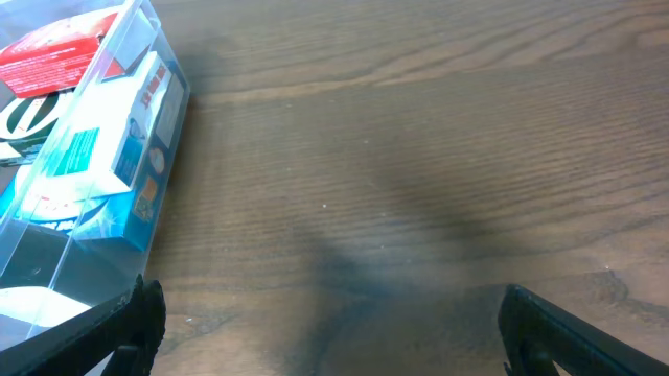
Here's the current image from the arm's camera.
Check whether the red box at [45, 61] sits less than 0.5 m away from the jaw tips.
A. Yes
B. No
A. Yes
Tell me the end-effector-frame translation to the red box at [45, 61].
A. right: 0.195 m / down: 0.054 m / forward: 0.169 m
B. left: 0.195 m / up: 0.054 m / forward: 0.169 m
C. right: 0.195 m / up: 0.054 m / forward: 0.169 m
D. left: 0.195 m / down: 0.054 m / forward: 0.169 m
B. left: 0.195 m / up: 0.054 m / forward: 0.169 m
